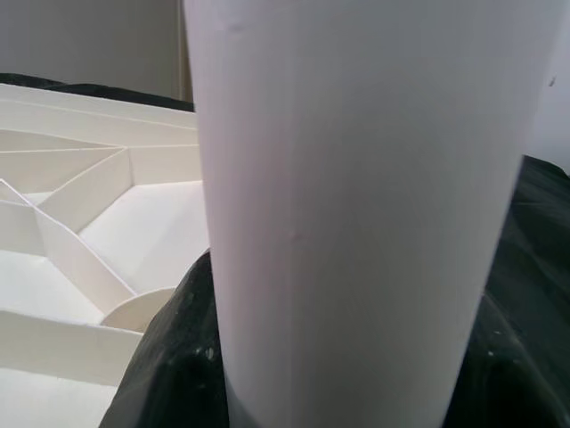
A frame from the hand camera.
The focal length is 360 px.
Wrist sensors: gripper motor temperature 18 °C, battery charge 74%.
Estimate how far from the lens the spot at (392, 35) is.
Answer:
~1.6 in
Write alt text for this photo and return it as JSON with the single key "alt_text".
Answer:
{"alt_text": "A smooth, pale tapered object fills the middle of the view, with a white divided tray-like piece on the left and dark material behind."}
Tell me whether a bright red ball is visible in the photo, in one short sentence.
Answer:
No, there is no bright red ball in view.
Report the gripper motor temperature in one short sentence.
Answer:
The gripper motor temperature is 18 °C.
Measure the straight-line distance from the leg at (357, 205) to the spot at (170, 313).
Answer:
~1.6 in
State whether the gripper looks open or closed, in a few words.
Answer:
Open, around the pale object.
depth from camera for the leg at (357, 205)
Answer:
~1.9 in
